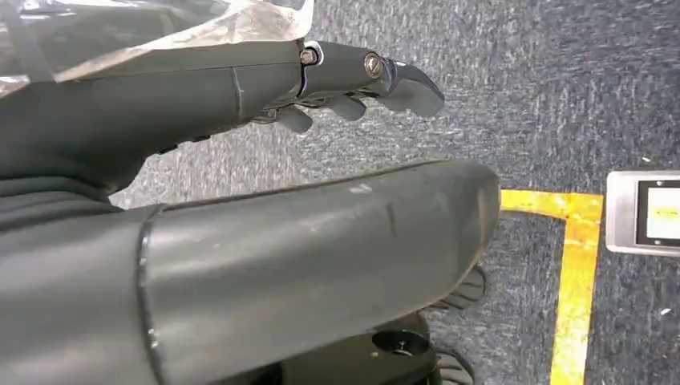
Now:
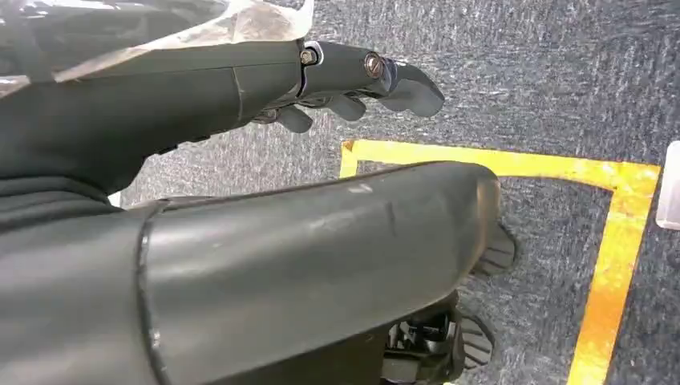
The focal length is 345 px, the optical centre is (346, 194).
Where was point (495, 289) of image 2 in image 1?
[470, 321]
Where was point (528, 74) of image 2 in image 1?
[479, 114]
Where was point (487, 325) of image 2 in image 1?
[465, 358]
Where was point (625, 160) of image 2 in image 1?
[572, 191]
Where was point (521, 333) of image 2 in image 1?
[499, 363]
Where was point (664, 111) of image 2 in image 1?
[599, 146]
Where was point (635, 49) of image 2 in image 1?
[568, 91]
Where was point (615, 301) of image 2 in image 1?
[580, 324]
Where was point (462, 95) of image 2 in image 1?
[420, 135]
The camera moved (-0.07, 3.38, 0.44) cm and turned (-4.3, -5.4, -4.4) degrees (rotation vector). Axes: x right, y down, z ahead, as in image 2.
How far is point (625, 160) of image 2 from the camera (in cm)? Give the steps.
Match in image 1: (572, 191)
Lens distortion: small
With the camera's turn undone = (572, 191) rotated by (4.3, 5.4, 4.4) degrees = (623, 184)
Shift in y = 184 - 160 = 24 px
Pixels from centre = 184 - 194 = -10 px
Depth = (focal length * move down - pixels from centre * move ahead) / shift = (345 * 3.38 - (-10) * 0.44) / 24 = (1166.1 - (-4.4)) / 24 = 1170.5 / 24 = 48.8 cm
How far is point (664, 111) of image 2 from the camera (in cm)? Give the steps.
Match in image 1: (599, 146)
Lens distortion: small
With the camera's turn undone = (599, 146) rotated by (4.3, 5.4, 4.4) degrees = (661, 137)
Shift in y = 137 - 111 = 26 px
Pixels from centre = 137 - 194 = -57 px
Depth = (focal length * move down - pixels from centre * move ahead) / shift = (345 * 3.38 - (-57) * 0.44) / 26 = (1166.1 - (-25.08)) / 26 = 1191.18 / 26 = 45.8 cm
